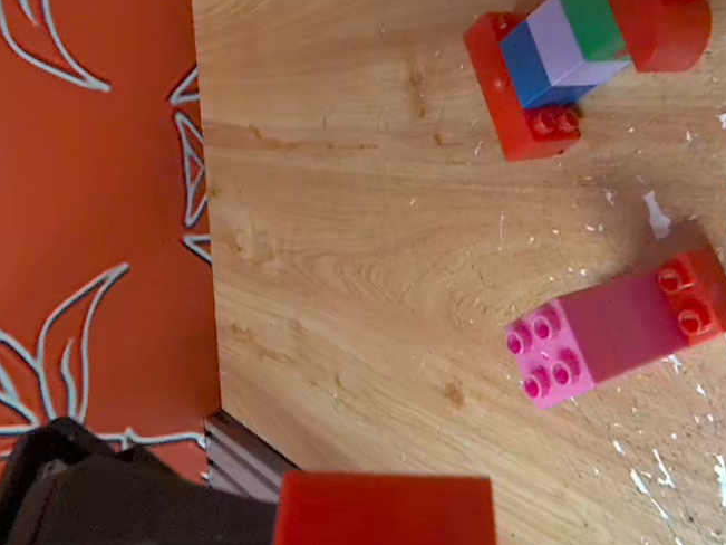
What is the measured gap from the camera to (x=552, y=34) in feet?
1.024

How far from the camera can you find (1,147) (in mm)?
659

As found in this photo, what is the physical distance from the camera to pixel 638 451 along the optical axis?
0.355 m

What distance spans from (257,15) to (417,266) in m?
0.253

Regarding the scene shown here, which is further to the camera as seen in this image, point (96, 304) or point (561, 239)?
point (96, 304)

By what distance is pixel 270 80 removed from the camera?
58.7 centimetres

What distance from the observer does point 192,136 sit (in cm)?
75.2

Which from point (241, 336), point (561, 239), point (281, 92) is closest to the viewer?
point (561, 239)

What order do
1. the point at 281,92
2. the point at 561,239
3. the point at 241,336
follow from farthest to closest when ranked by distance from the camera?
the point at 241,336 > the point at 281,92 > the point at 561,239

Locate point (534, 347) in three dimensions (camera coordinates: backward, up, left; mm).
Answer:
(-289, -25, -65)

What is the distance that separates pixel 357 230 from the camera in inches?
20.46

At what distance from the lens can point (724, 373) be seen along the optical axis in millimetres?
313

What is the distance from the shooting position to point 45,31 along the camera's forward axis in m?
0.661

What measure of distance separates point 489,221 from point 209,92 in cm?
36.9

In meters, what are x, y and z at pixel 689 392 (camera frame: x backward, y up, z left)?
(-0.328, -0.046, -0.139)

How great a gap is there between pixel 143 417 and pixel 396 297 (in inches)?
15.52

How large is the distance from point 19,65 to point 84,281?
0.196 meters

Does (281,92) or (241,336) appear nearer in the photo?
(281,92)

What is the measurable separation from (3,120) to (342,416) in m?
0.390

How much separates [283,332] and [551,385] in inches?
14.76

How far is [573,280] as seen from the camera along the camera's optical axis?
370 mm

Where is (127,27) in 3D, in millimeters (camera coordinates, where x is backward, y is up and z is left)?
(-696, 221, 226)
